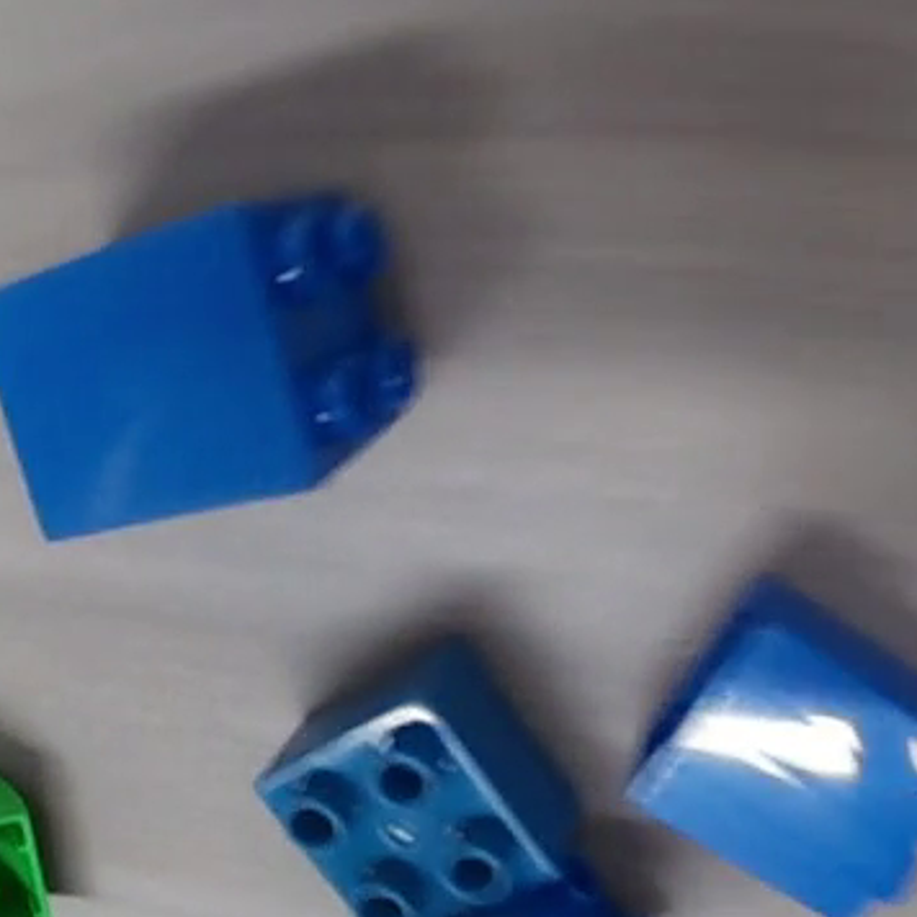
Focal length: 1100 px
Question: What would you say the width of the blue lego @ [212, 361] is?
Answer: around 31 millimeters

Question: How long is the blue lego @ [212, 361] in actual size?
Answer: around 46 millimeters

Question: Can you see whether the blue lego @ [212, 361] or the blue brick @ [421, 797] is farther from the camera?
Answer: the blue brick

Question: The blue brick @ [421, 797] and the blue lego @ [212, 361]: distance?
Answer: around 61 millimeters

